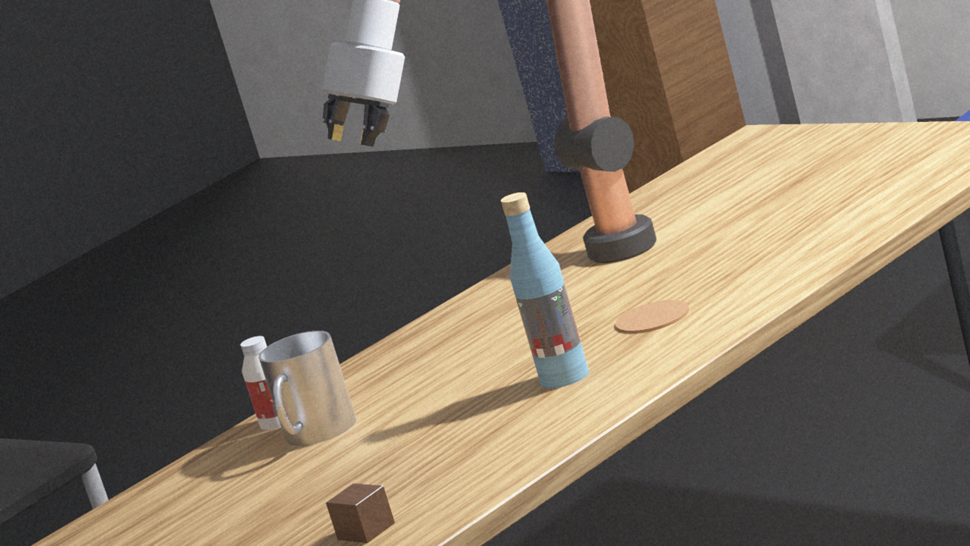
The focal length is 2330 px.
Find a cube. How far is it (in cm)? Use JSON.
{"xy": [360, 513], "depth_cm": 245.9}
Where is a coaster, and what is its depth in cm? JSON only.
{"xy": [652, 316], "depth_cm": 287.9}
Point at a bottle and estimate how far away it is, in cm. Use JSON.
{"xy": [542, 300], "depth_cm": 271.3}
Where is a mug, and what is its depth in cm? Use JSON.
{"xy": [308, 388], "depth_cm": 277.3}
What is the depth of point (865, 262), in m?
2.888
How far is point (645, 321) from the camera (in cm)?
286.7
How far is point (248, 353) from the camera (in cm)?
286.4
